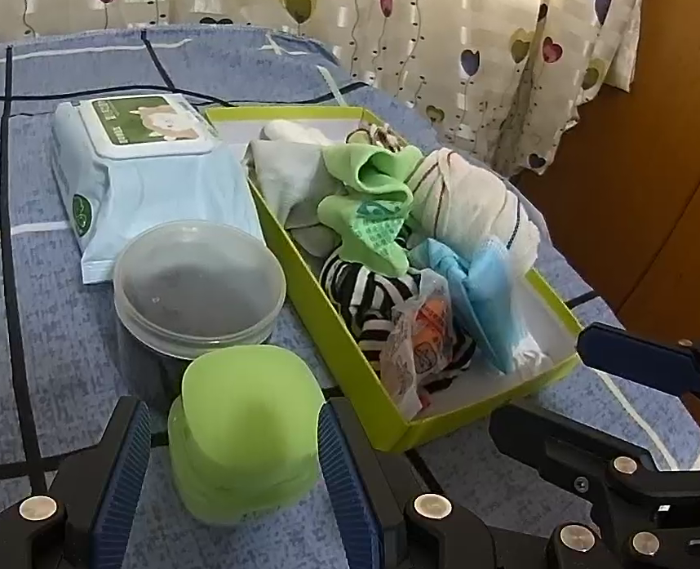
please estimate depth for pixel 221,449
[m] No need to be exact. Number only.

0.14

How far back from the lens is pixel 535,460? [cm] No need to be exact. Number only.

14

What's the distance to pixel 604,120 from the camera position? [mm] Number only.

931

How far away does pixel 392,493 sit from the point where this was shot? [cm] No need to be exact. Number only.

9

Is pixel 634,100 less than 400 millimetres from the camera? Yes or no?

no

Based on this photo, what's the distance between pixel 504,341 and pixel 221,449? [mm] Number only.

170

